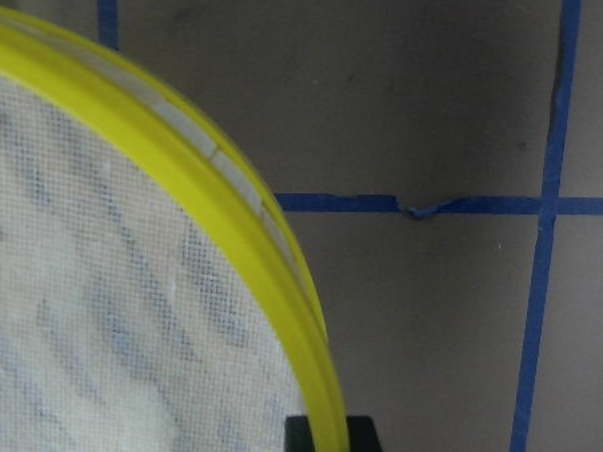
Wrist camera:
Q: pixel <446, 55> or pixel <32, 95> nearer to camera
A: pixel <32, 95>
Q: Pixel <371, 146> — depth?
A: 33.2 centimetres
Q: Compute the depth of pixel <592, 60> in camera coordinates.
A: 33.0 centimetres
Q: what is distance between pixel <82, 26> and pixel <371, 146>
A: 16.0 centimetres
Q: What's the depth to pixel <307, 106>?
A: 32.5 centimetres
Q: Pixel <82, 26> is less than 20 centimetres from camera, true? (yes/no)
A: no
